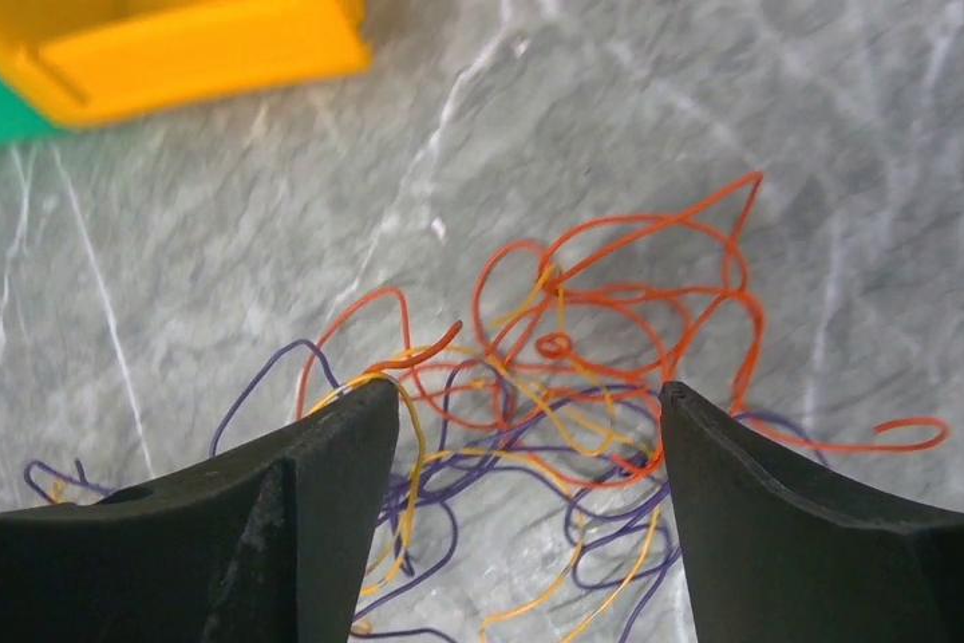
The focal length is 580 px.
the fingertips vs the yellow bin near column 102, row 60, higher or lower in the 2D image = lower
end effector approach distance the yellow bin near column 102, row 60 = 10.3 cm
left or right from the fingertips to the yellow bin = left
